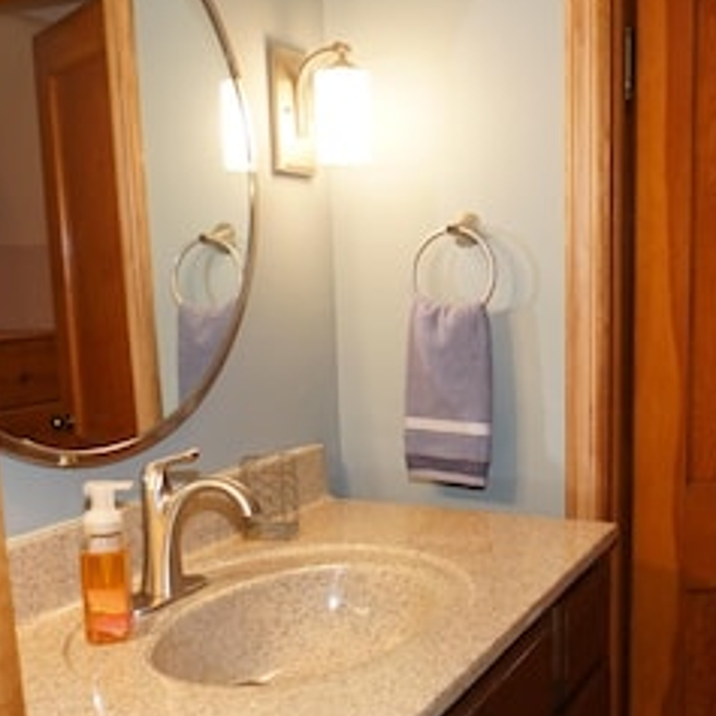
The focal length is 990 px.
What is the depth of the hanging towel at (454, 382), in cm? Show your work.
Edge pixels: (451, 304), (446, 484)
Physical span ≈ 33.3 cm
Span in pixels = sqrt((451 - 446)^2 + (484 - 304)^2) = 180 px
Depth = focal length * physical span / span in pixels = 990 * 33.3 / 180 = 183.2 cm
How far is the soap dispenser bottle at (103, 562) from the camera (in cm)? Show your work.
Edge pixels: (98, 481), (109, 644)
Physical span ≈ 19.9 cm
Span in pixels = sqrt((109 - 98)^2 + (644 - 481)^2) = 163 px
Depth = focal length * physical span / span in pixels = 990 * 19.9 / 163 = 120.9 cm
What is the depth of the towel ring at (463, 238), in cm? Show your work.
Edge pixels: (480, 219), (480, 303)
Physical span ≈ 15.7 cm
Span in pixels = 303 - 219 = 84 px
Depth = focal length * physical span / span in pixels = 990 * 15.7 / 84 = 185.0 cm
